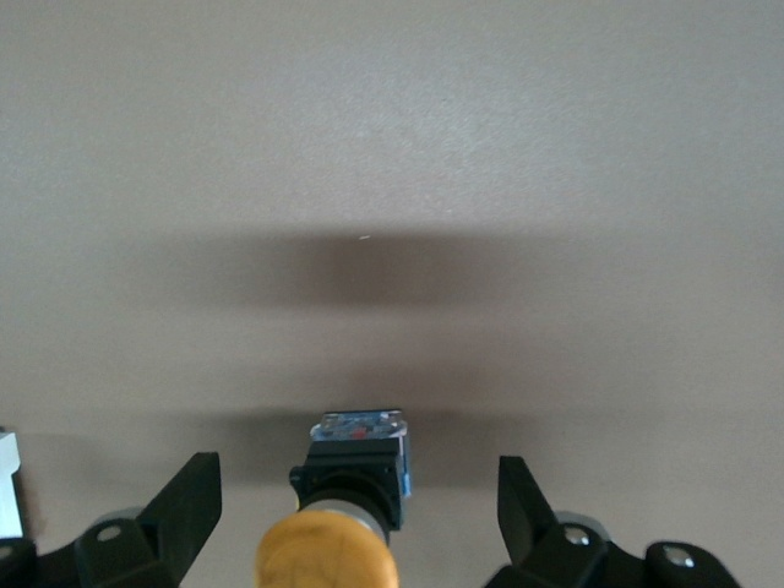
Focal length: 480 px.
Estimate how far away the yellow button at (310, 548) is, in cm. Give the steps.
Physical span ≈ 3.4 cm
Edges: (257, 548), (388, 548)
Span in pixels = 388 - 257 = 131 px
Distance from the camera = focal length * physical span / span in pixels = 480 * 3.4 / 131 = 12.5 cm
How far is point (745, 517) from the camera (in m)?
0.199
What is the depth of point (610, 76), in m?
0.170
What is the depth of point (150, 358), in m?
0.194
